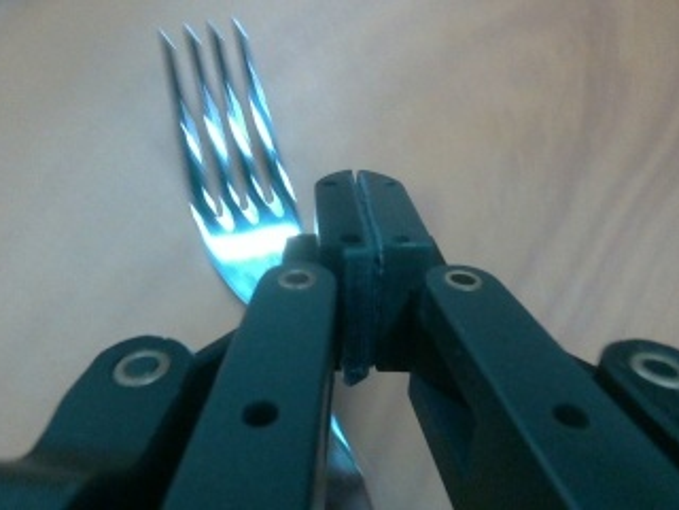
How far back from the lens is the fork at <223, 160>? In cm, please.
Along the camera's viewing axis, the fork at <223, 160> is 11.2 centimetres out.
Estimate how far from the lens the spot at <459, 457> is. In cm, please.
The scene depth at the spot at <459, 457> is 7.2 centimetres.
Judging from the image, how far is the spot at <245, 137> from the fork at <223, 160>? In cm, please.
Measured in 3D, the distance from the spot at <245, 137> to the fork at <223, 160> is 0.8 centimetres.
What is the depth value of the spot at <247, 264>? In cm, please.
In camera coordinates, the spot at <247, 264> has a depth of 10.9 centimetres.
